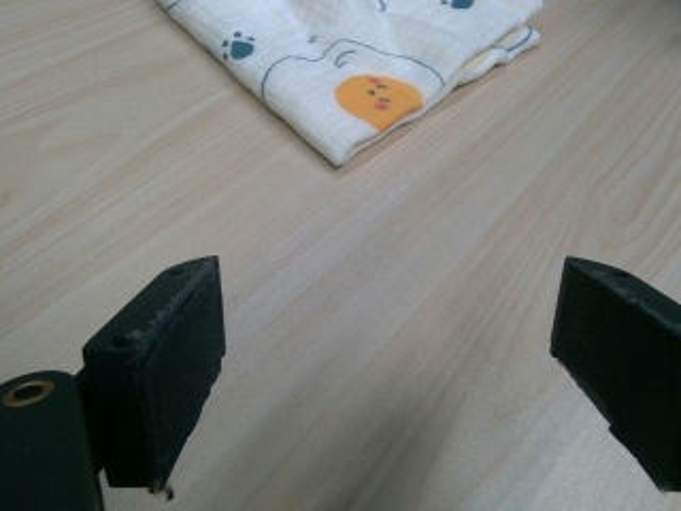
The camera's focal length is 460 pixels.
How far is point <177, 477> from where the picture was taken?
=> 11.9 centimetres
Need depth of the cloth at <356, 52> from the camera. Answer "None" if you can't see it.
=> 20.1 centimetres
